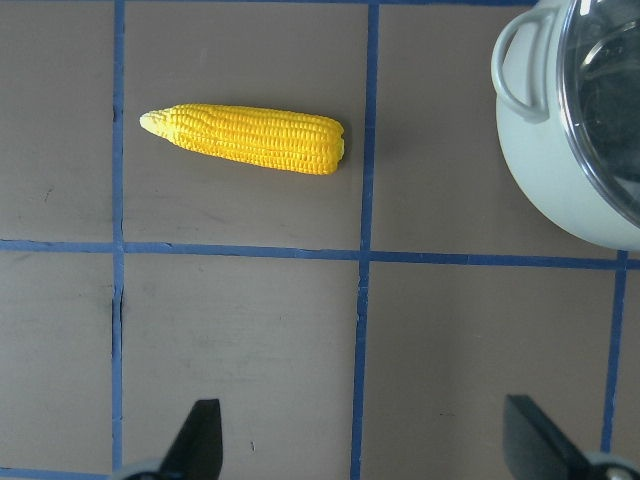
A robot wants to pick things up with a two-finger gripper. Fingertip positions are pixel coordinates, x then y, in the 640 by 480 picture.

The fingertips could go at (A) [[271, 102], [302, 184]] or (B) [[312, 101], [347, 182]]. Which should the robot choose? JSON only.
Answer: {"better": "A", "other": "slips"}

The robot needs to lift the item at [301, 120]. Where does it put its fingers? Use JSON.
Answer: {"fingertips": [[238, 174], [248, 99]]}

